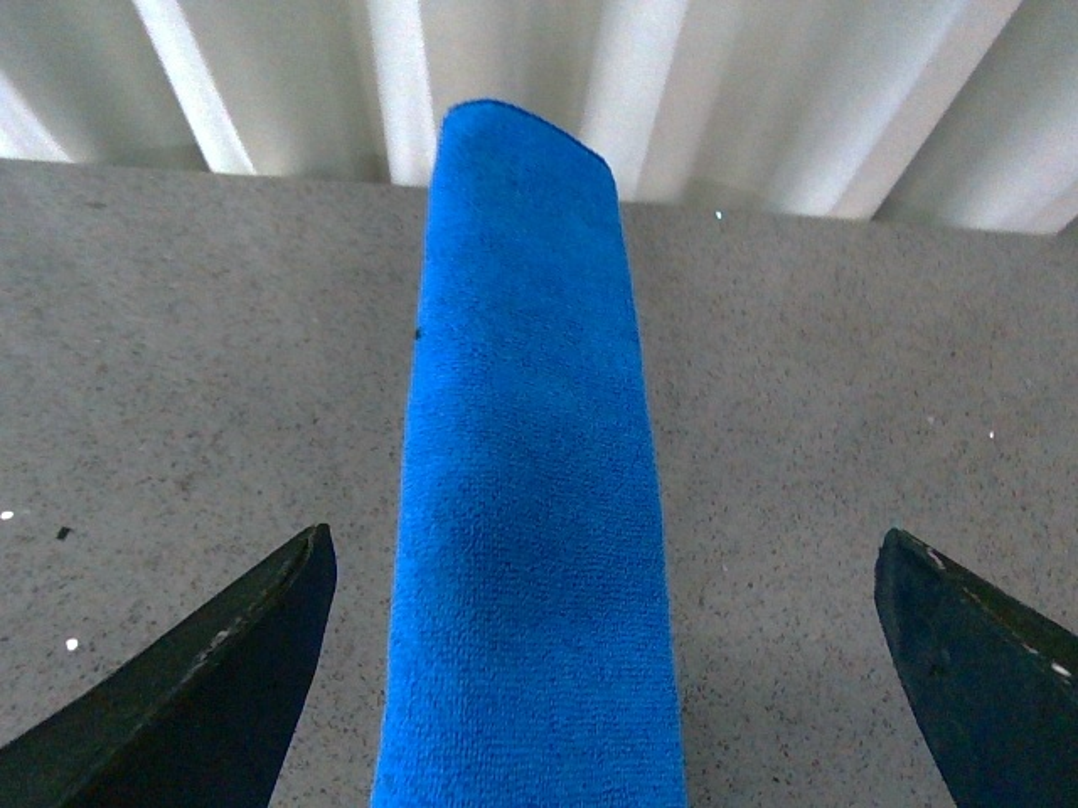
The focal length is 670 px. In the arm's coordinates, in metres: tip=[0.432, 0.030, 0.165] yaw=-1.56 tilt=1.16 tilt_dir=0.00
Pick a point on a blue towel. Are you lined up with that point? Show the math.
Blue towel: at (533, 694)
Where the gripper would land, going straight down: (545, 725)
Gap right in the image ~ -0.004 m
Gap up in the image ~ 0.008 m
Image right, in the arm's axes = (cos(yaw), sin(yaw)) = (cos(-1.56), sin(-1.56)) = (0.011, -1.000)
Image up, in the arm's axes = (-sin(yaw), cos(yaw)) = (1.000, 0.011)
Move = gap right * image right + gap up * image up = -0.004 * (0.011, -1.000) + 0.008 * (1.000, 0.011) = (0.008, 0.004) m
Goal = tip + move = (0.432, 0.030) + (0.008, 0.004) = (0.440, 0.034) m
Length of the move = sqrt(0.008**2 + 0.004**2) = 0.009 m
Lined up (within 0.02 m)? 0.009 < 0.02, so yes
